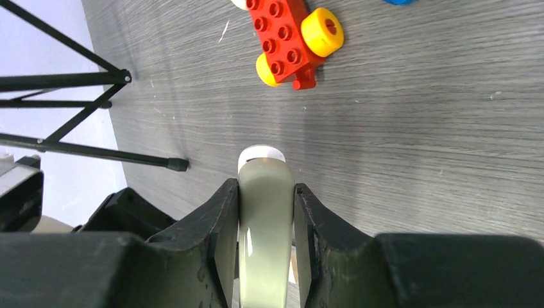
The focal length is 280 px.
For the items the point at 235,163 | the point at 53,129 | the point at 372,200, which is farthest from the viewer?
the point at 53,129

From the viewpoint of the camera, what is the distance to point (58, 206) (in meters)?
0.59

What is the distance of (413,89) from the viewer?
15.8 cm

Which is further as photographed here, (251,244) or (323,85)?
(323,85)

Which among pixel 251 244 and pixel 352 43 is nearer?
pixel 251 244

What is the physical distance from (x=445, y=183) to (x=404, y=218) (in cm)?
3.7

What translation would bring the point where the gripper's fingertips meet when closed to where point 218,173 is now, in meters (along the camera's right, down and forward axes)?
(-0.062, 0.005, 0.180)

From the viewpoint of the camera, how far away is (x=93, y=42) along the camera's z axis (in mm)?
526

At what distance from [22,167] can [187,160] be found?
0.23m

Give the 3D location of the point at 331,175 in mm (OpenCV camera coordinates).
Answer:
(45, 16, 214)

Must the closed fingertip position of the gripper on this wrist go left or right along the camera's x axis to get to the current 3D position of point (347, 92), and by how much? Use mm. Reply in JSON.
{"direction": "right", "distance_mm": 53}

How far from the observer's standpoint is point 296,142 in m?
0.23

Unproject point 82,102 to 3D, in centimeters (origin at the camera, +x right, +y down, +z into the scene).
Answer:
(-34.4, -9.5, 49.4)

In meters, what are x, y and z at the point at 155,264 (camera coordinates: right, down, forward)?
(-0.018, 0.016, 0.041)

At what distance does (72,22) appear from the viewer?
1.892 ft

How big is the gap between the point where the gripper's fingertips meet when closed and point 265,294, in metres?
0.07

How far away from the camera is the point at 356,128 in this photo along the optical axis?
0.19 meters

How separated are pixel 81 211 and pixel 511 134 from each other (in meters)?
0.75

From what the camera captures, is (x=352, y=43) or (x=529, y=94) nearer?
(x=529, y=94)

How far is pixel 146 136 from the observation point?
461 millimetres

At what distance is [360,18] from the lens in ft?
0.55

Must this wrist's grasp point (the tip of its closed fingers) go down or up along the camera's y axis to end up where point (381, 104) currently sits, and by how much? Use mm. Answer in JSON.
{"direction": "up", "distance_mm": 49}

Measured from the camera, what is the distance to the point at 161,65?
360 mm

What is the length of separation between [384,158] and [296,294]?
18.7 cm

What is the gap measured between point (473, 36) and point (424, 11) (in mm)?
27

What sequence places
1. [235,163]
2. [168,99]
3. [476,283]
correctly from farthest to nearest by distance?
1. [168,99]
2. [235,163]
3. [476,283]

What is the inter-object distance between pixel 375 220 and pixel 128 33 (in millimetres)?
420
